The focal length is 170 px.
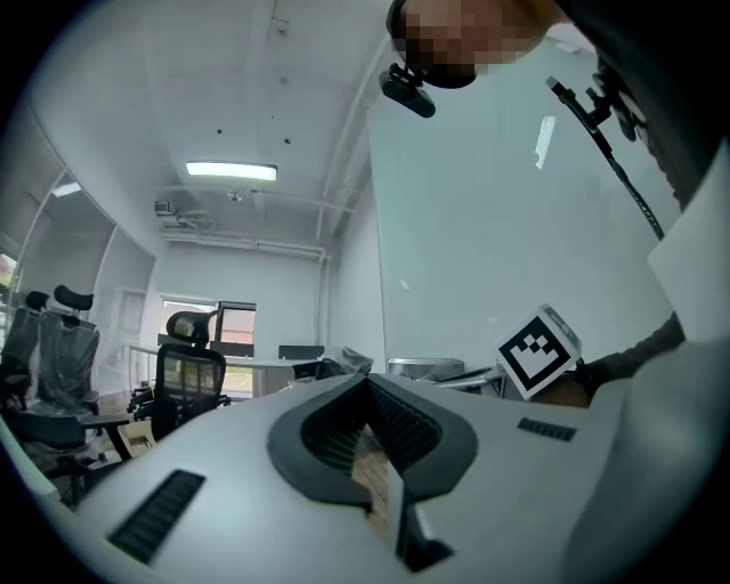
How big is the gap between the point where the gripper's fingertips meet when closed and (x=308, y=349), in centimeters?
327.6

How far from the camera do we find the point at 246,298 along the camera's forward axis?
9.766 feet

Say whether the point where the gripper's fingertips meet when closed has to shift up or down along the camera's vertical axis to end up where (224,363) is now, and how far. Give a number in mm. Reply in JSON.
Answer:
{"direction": "down", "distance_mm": 244}

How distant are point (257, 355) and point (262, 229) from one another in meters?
2.568

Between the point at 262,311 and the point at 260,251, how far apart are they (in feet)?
4.211

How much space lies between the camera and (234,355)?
2.555 m

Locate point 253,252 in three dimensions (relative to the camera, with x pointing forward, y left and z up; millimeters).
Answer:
(3198, 2347, 825)

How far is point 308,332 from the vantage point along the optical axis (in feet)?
10.600

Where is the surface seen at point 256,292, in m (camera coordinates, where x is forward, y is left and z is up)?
(3.069, 2.165, -0.011)

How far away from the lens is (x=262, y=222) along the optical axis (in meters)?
3.280

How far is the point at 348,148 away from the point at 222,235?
284.5 centimetres

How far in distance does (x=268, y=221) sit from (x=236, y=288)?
1.565 metres

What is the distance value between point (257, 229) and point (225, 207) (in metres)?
0.901

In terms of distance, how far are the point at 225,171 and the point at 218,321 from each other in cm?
271.0

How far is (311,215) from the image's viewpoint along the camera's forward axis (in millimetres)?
3490

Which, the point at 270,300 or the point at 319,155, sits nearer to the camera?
the point at 319,155

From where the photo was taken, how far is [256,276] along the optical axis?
3132mm

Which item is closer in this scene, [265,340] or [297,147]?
[297,147]

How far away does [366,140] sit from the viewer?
1808mm

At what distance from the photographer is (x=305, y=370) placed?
1.447 meters

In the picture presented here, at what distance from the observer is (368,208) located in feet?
8.064

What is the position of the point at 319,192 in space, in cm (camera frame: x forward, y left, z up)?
(291.5, 86.3, 187.4)

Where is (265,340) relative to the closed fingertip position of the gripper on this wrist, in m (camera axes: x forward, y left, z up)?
(2.787, 1.890, -0.854)
